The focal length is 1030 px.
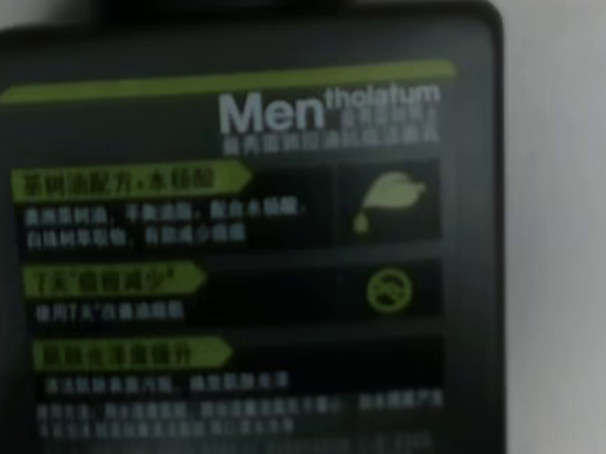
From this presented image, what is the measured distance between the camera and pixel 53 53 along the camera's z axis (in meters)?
0.107

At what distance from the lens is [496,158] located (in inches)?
4.32

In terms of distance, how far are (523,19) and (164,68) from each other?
58 millimetres

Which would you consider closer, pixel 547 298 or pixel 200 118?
pixel 200 118

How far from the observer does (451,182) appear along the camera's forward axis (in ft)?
0.359

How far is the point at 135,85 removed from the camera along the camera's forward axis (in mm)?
107

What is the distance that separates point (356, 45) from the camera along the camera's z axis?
0.106m

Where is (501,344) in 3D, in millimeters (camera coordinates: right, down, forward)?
(22, 13, 114)

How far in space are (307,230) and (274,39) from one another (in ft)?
0.066

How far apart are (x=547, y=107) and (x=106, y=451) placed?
0.248ft

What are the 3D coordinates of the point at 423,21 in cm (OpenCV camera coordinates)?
(1.2, -2.1, 10.6)

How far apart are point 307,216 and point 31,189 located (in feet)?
0.097

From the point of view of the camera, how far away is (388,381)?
0.113 m

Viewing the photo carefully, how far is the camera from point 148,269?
0.363ft

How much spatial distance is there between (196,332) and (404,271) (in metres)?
0.023

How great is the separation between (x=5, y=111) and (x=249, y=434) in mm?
44

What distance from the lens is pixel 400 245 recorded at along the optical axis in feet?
0.362

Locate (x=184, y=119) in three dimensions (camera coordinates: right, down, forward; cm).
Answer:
(-1.2, -1.1, 10.7)

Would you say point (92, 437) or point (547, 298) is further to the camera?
point (547, 298)

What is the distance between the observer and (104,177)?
0.109 m

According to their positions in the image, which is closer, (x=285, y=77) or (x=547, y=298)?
(x=285, y=77)
